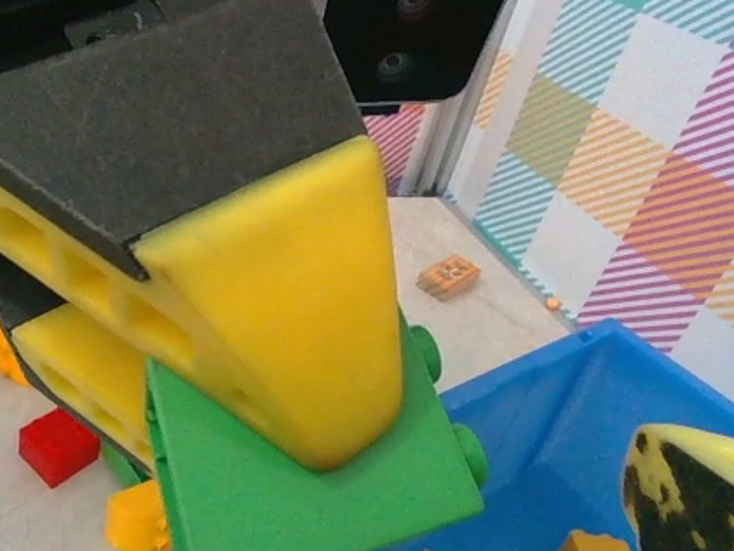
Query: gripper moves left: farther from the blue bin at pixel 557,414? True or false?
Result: True
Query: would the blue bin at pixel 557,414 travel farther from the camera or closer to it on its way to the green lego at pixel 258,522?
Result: closer
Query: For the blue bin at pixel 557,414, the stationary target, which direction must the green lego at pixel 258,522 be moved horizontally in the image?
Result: right
